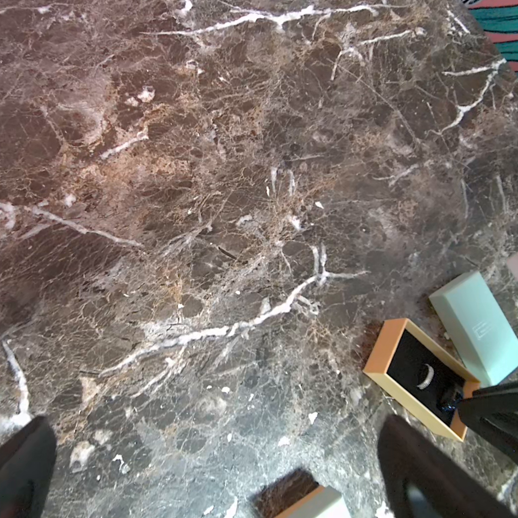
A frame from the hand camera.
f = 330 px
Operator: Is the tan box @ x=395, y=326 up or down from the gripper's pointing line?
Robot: down
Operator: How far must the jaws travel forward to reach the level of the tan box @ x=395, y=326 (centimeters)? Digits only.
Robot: 15.1
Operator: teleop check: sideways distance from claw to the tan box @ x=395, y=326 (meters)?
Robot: right: 0.148
